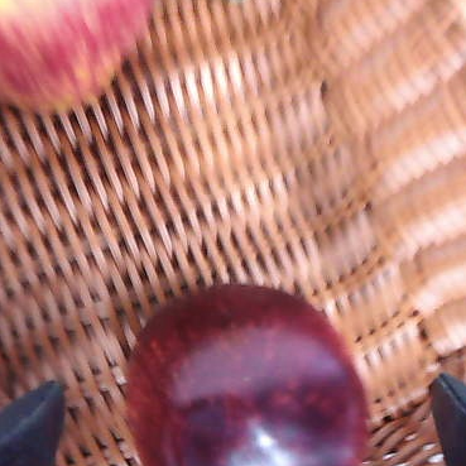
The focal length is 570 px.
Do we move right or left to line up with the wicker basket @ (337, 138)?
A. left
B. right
B
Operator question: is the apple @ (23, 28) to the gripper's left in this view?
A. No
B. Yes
B
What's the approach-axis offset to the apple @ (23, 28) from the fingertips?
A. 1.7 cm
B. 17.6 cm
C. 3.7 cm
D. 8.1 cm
C
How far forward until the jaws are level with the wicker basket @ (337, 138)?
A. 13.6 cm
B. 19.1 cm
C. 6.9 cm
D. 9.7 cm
D
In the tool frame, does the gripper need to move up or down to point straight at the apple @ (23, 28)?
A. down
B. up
B
